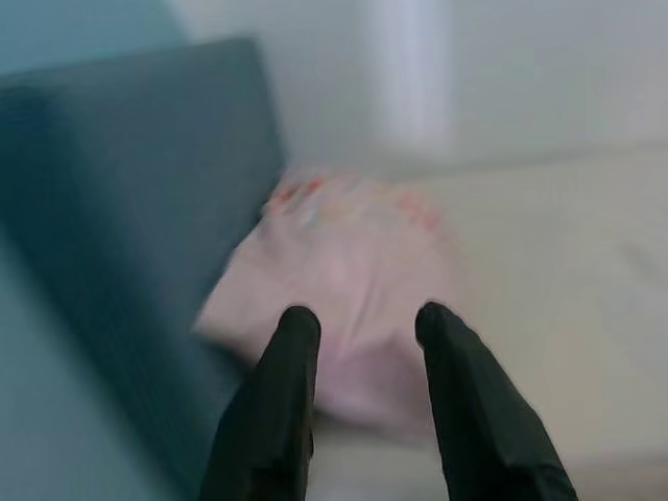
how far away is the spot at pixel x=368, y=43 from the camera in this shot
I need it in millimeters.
Its depth is about 1004 mm.
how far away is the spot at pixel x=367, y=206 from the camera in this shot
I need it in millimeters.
Its depth is about 704 mm.
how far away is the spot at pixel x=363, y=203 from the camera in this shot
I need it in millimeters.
Its depth is about 709 mm.
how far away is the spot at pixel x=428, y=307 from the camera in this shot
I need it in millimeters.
Its depth is about 107 mm.
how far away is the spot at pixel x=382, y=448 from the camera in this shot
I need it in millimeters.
Its depth is about 518 mm.
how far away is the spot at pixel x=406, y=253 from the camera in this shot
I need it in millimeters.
Its depth is about 619 mm.
